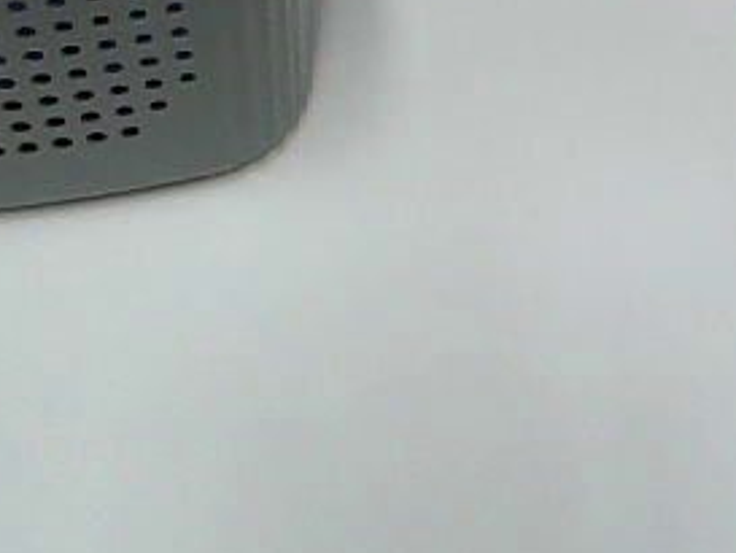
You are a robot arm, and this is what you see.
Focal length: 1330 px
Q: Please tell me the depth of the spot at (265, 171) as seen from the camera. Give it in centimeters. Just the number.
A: 46.0
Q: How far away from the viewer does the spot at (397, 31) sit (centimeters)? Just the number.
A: 49.6
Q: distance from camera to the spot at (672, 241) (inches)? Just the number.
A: 17.2
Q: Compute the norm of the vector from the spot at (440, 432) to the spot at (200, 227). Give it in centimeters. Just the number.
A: 11.0
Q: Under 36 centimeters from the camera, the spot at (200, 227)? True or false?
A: False
